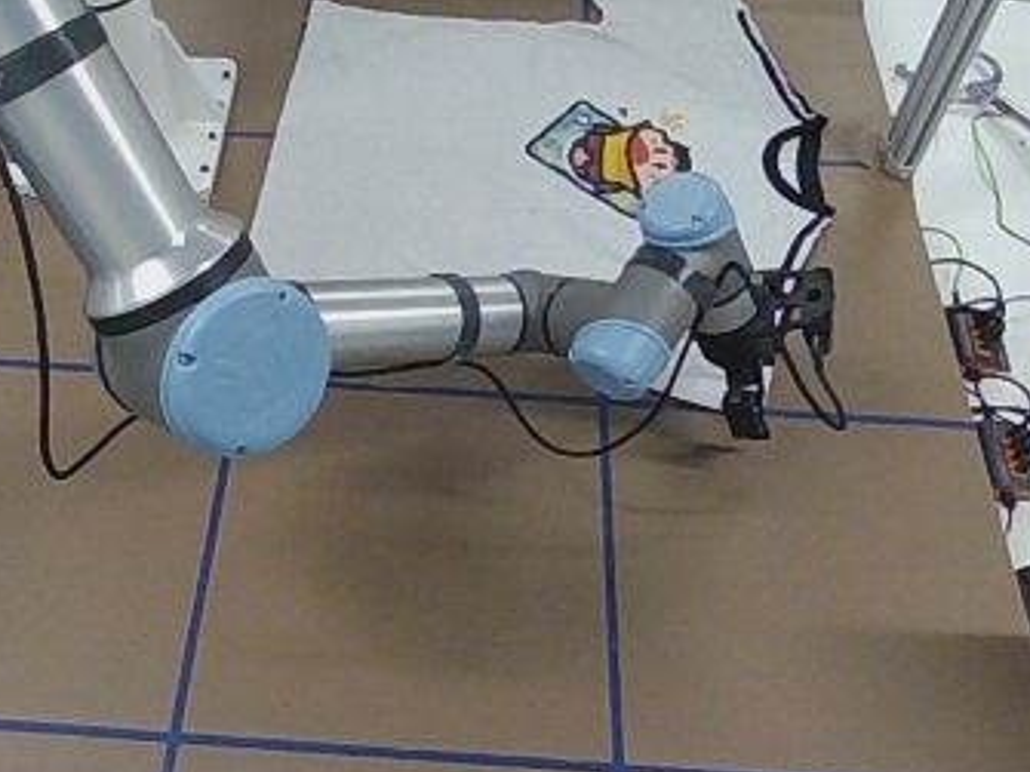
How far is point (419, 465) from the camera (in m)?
1.193
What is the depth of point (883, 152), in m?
1.432
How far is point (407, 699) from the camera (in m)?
1.046
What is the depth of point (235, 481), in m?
1.180
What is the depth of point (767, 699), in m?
1.047
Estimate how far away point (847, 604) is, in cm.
110.3
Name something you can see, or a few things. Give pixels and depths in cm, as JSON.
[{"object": "black power strip plugs", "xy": [1013, 447], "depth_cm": 128.7}]
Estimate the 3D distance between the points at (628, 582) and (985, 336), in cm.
61.7
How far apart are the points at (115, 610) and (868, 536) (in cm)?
75.3
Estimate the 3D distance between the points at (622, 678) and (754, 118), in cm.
82.3
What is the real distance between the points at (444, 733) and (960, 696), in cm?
48.1
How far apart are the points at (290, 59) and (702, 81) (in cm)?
56.6
